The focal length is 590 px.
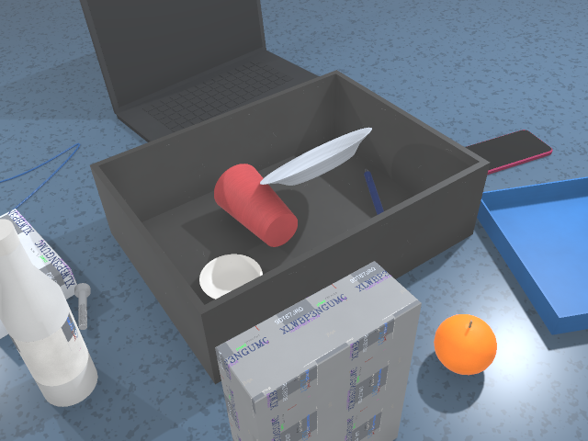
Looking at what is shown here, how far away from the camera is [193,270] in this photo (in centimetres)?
76.9

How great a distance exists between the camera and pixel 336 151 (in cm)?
82.1

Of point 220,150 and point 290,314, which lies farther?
point 220,150

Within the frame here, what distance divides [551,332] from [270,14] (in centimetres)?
97.7

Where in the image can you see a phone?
(511, 150)

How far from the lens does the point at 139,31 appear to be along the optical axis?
1011 mm

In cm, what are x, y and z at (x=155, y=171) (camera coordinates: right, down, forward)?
(-19.0, -6.7, 80.6)

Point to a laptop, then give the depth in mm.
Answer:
(184,60), 1094 mm

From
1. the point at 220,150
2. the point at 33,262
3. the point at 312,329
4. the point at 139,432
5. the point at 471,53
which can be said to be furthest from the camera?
the point at 471,53

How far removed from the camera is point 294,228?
78.0cm

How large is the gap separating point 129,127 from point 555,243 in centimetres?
70.1

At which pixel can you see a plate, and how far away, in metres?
(317, 157), 0.836 metres

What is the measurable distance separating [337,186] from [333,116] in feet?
0.441

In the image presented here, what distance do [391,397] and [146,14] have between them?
777 millimetres

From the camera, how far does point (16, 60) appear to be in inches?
48.85

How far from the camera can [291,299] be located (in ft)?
2.102

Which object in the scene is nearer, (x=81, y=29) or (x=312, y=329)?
(x=312, y=329)

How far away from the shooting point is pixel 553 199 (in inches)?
33.62

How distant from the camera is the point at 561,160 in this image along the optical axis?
92.7 centimetres

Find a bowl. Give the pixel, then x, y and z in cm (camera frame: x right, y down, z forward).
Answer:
[228, 274], at (-8.4, 6.9, 75.7)

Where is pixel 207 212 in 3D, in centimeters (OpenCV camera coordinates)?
(-12.6, -1.1, 85.3)
